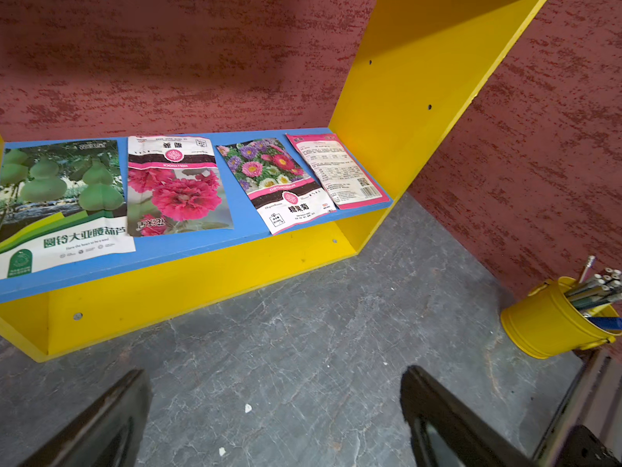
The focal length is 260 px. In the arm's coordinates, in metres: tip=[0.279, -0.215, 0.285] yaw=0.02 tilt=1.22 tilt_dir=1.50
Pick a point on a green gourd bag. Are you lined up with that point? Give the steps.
Green gourd bag: pixel (57, 202)
Where the gripper would land if it went straight down: (218, 454)
Error right in the image ~ -0.201 m
Error up in the image ~ 0.178 m
Image right, in the arm's axes = (cos(yaw), sin(yaw)) = (cos(0.02), sin(0.02)) = (1.000, 0.020)
Image up, in the arm's axes = (-sin(yaw), cos(yaw)) = (-0.020, 1.000)
Move = error right * image right + error up * image up = -0.201 * (1.000, 0.020) + 0.178 * (-0.020, 1.000) = (-0.205, 0.174) m
New position = tip + move = (0.279, -0.215) + (-0.205, 0.174) = (0.074, -0.041) m
Length of the move = sqrt((-0.205)**2 + 0.174**2) = 0.269 m
Lined up (within 0.02 m)? 0.269 >= 0.02, so no
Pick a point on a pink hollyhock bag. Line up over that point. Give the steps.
Pink hollyhock bag: pixel (173, 190)
Where the gripper would land if it went straight down: (218, 454)
Error right in the image ~ -0.097 m
Error up in the image ~ 0.224 m
Image right, in the arm's axes = (cos(yaw), sin(yaw)) = (cos(0.02), sin(0.02)) = (1.000, 0.020)
Image up, in the arm's axes = (-sin(yaw), cos(yaw)) = (-0.020, 1.000)
Move = error right * image right + error up * image up = -0.097 * (1.000, 0.020) + 0.224 * (-0.020, 1.000) = (-0.101, 0.222) m
New position = tip + move = (0.279, -0.215) + (-0.101, 0.222) = (0.178, 0.007) m
Length of the move = sqrt((-0.101)**2 + 0.222**2) = 0.244 m
Lined up before moving (within 0.02 m)? 0.244 >= 0.02, so no
